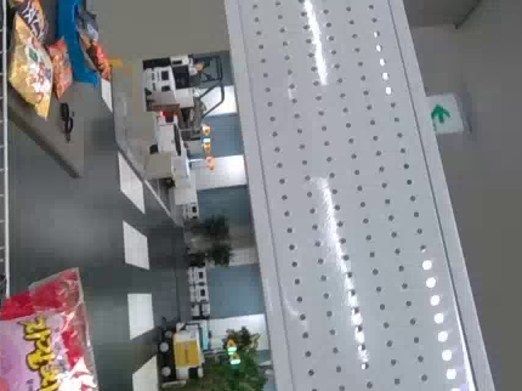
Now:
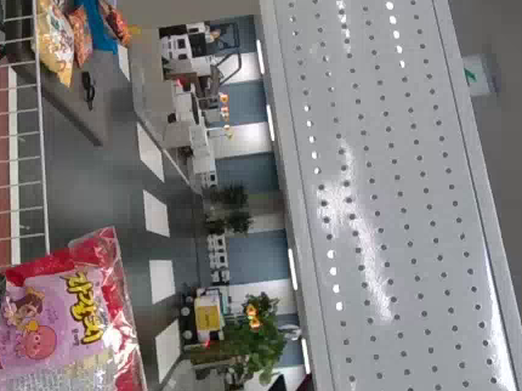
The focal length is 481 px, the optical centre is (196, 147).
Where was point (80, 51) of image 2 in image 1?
[59, 83]
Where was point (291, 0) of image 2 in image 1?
[261, 40]
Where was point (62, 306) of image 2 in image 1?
[17, 355]
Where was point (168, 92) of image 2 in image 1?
[150, 124]
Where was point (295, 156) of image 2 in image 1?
[263, 198]
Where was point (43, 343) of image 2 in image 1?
out of view
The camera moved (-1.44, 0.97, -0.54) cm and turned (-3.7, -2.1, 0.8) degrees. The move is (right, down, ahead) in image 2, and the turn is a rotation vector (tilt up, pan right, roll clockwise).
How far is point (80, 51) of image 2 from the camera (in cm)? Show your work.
Match in image 1: (59, 83)
Lens distortion: small
With the camera's turn undone = (59, 83) rotated by (3.7, 2.1, -0.8) degrees = (75, 54)
Shift in x = 75 - 80 = -5 px, too small to triangulate
Estimated depth ~ 151.7 cm
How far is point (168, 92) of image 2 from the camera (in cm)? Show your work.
Match in image 1: (150, 124)
Lens distortion: small
With the camera's turn undone = (150, 124) rotated by (3.7, 2.1, -0.8) degrees = (167, 93)
Shift in x = 167 - 168 = -1 px, too small to triangulate
Estimated depth ~ 675.4 cm
